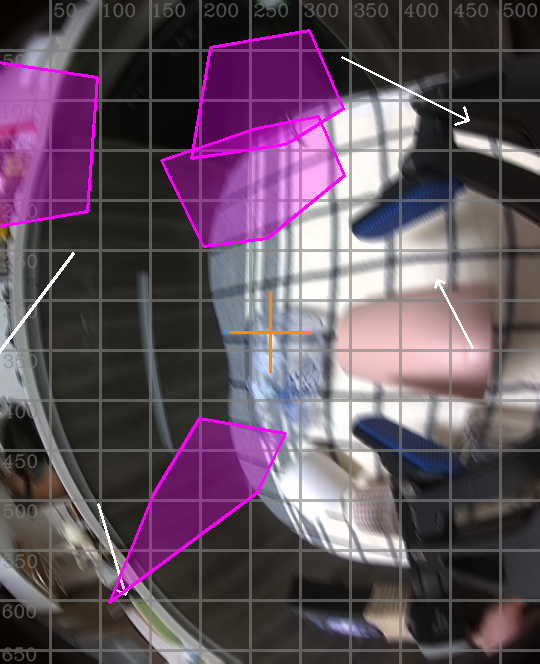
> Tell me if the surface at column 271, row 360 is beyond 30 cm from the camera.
No
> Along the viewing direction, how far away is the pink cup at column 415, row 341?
13.6 cm
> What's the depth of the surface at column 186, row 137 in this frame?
55.5 cm
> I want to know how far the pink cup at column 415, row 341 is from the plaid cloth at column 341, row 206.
14.8 cm
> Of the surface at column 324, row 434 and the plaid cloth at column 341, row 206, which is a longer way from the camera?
The surface at column 324, row 434
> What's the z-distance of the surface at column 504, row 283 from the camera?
14.1 cm
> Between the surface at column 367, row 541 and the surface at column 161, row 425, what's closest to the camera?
The surface at column 367, row 541
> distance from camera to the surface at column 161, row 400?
72.1 cm
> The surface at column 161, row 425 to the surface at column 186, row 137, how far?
90.5 cm
